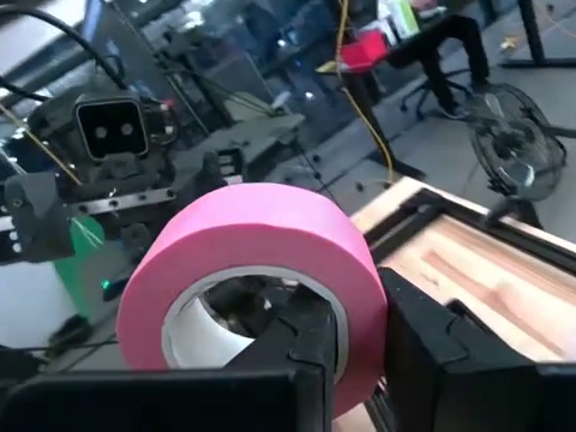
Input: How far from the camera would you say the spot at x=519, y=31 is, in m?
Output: about 3.26 m
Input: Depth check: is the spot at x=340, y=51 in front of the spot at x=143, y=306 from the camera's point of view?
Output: no
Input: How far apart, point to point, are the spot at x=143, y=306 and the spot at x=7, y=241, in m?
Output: about 0.24 m
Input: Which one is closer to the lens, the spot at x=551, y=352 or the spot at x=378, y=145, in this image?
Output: the spot at x=551, y=352
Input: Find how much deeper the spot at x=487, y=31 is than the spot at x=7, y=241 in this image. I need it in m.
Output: about 3.38 m
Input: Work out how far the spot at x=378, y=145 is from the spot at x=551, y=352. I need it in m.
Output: about 2.70 m
